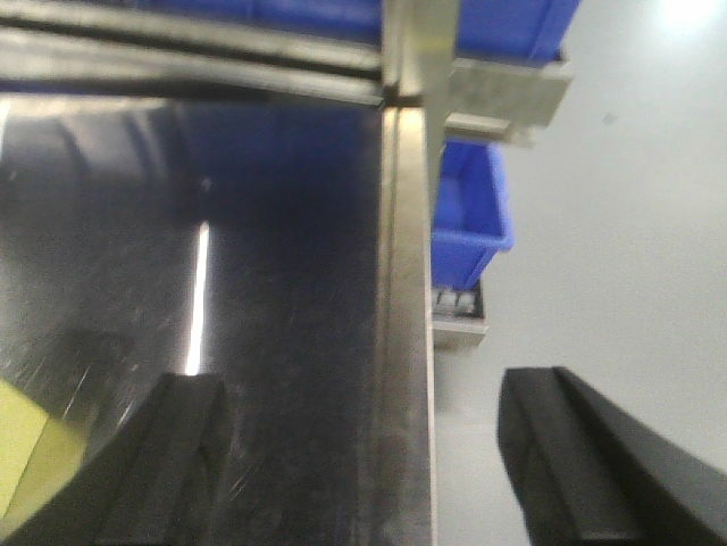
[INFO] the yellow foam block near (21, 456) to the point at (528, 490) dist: 32.9 centimeters
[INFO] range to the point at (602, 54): 202.5 centimeters
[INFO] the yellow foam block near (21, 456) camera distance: 32.5 centimeters
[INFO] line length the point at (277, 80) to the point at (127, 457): 50.6 centimeters
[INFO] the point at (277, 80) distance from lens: 55.0 centimeters
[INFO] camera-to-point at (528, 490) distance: 9.7 centimeters
